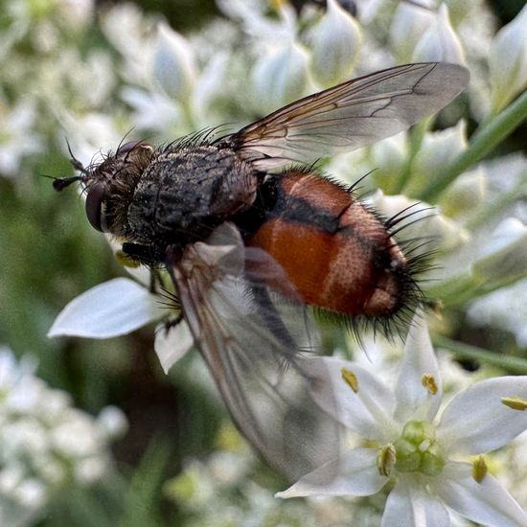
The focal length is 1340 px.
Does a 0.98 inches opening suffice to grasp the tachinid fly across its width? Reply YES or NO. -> YES
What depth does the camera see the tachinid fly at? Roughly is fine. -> It's roughly 2 inches from the lens.
